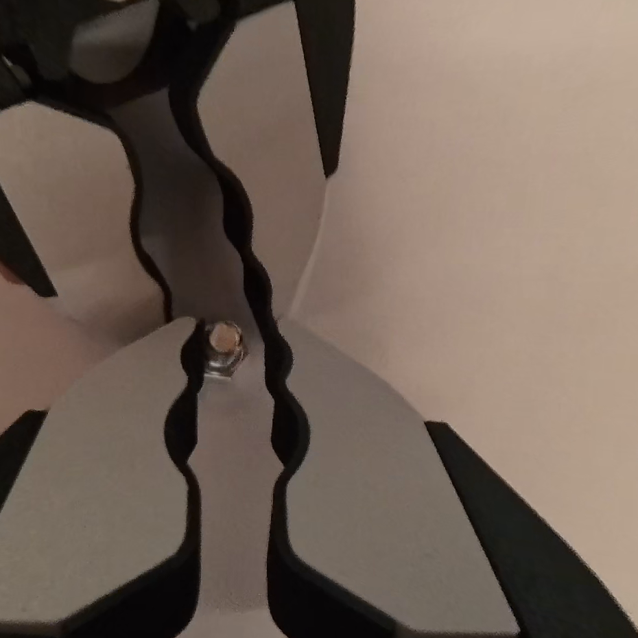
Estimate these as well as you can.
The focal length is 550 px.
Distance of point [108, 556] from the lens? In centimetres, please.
About 6.3 centimetres from the camera.
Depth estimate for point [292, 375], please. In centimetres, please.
I'd estimate 10.2 centimetres.
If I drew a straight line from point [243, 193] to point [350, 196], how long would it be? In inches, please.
Straight line: 2.5 inches.
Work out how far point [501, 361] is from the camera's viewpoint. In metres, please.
Close to 0.192 metres.
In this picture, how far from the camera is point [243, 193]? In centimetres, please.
It's roughly 13.6 centimetres from the lens.
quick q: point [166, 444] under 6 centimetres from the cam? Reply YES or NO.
NO
